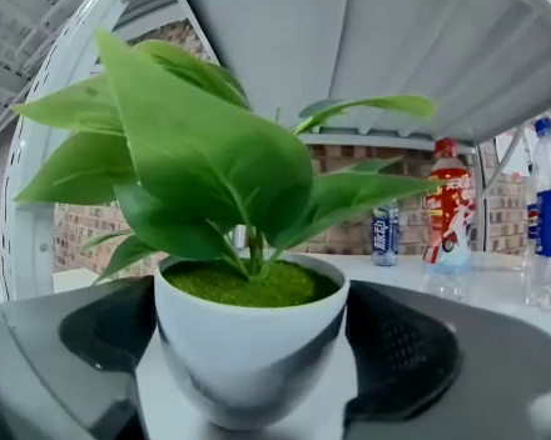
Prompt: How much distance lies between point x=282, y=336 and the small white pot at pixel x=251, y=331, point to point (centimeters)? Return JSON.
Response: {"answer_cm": 1}

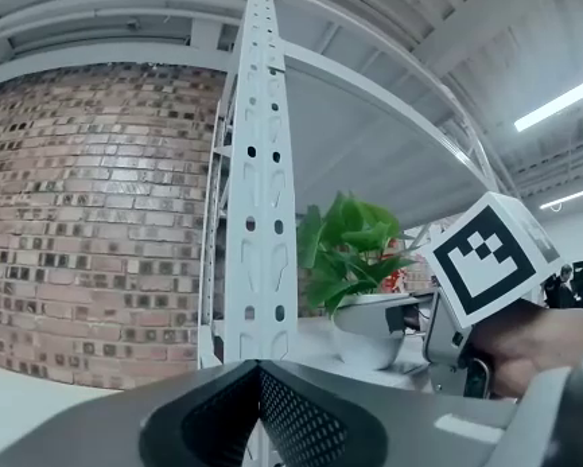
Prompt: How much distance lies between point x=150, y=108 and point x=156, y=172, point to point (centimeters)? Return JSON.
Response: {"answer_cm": 39}

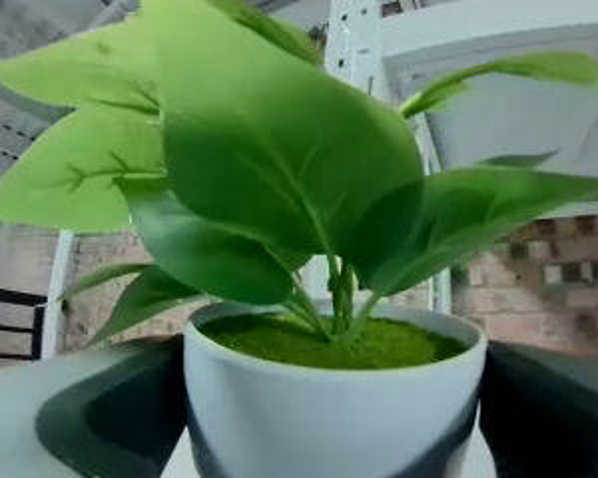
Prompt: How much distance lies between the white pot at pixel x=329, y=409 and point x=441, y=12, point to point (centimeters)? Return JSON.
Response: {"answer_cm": 27}

